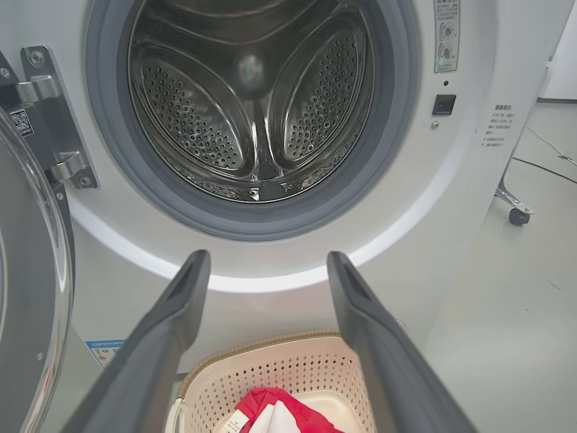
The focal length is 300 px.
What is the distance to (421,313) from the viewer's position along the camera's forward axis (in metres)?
0.487

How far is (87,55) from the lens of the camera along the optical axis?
0.827 ft

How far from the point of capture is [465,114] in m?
0.323

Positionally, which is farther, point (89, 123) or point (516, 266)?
point (516, 266)

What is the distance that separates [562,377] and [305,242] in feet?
1.860

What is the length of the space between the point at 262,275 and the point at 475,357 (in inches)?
18.28

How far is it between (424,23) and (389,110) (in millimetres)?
83

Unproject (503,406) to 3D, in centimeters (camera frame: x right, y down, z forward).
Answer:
(35.9, 31.7, 49.7)

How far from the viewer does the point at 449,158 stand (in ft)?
1.142

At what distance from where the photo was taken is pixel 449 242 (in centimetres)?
40.6

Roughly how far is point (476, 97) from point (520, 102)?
0.046m

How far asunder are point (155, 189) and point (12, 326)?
0.181 meters

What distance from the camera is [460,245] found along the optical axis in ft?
1.348

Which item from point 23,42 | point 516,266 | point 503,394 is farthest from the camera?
point 516,266

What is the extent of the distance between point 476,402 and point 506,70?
51.3cm

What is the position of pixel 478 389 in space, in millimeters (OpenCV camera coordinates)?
(330, 300, 522)

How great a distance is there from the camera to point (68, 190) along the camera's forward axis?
0.312 metres

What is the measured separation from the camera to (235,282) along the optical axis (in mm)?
410

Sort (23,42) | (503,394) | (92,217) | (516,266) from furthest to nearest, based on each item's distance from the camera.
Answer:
(516,266), (503,394), (92,217), (23,42)

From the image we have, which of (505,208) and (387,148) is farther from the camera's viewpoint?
(505,208)

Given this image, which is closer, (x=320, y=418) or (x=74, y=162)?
(x=74, y=162)

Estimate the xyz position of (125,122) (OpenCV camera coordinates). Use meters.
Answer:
(-0.165, -0.095, 0.290)

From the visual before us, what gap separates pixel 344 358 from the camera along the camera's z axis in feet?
1.512
